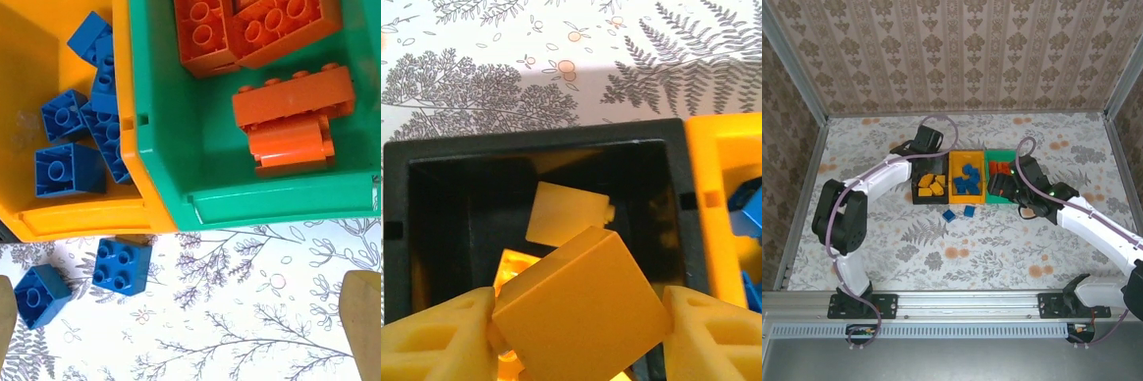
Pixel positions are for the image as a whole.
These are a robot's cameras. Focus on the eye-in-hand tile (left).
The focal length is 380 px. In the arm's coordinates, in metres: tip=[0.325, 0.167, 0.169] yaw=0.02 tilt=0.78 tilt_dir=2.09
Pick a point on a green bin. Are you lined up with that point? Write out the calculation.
Green bin: at (170, 106)
Where the gripper would land if lowered vertically: (284, 255)
Gap right in the picture: about -0.044 m
Gap up in the picture: about 0.082 m
Picture right, in the arm's axes = (cos(yaw), sin(yaw)) = (cos(0.02), sin(0.02)) = (1.000, 0.020)
Picture up, in the arm's axes = (-sin(yaw), cos(yaw)) = (-0.020, 1.000)
Move = gap right * picture right + gap up * picture up = -0.044 * (1.000, 0.020) + 0.082 * (-0.020, 1.000) = (-0.046, 0.081) m
Goal = tip + move = (0.325, 0.167) + (-0.046, 0.081) = (0.279, 0.248) m
Length of the move = sqrt((-0.046)^2 + 0.081^2) = 0.093 m
Lined up (within 0.02 m)? 0.093 >= 0.02, so no
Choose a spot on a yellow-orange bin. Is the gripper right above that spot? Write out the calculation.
Yellow-orange bin: at (14, 19)
Where the gripper would land if lowered vertically: (284, 255)
Gap right in the picture: about -0.169 m
Gap up in the picture: about 0.168 m
Picture right, in the arm's axes = (cos(yaw), sin(yaw)) = (cos(0.02), sin(0.02)) = (1.000, 0.020)
Picture up, in the arm's axes = (-sin(yaw), cos(yaw)) = (-0.020, 1.000)
Move = gap right * picture right + gap up * picture up = -0.169 * (1.000, 0.020) + 0.168 * (-0.020, 1.000) = (-0.172, 0.165) m
Goal = tip + move = (0.325, 0.167) + (-0.172, 0.165) = (0.153, 0.332) m
Length of the move = sqrt((-0.172)^2 + 0.165^2) = 0.238 m
Lined up (within 0.02 m)? 0.238 >= 0.02, so no
